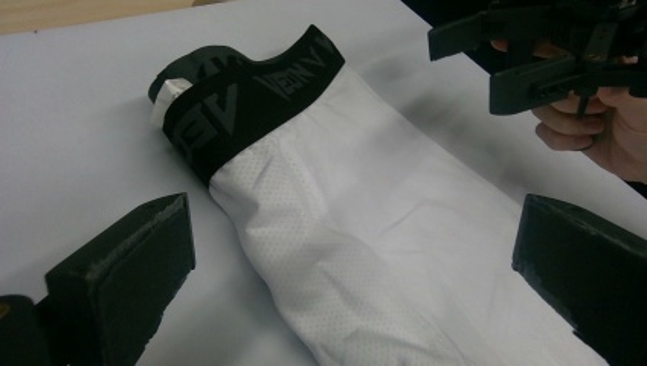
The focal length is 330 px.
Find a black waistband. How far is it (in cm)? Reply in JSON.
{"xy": [247, 95], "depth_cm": 15.9}
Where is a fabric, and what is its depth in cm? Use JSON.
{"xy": [376, 227], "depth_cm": 19.9}
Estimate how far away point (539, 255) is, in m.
0.08
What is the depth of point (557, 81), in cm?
18.9
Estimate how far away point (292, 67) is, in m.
0.22
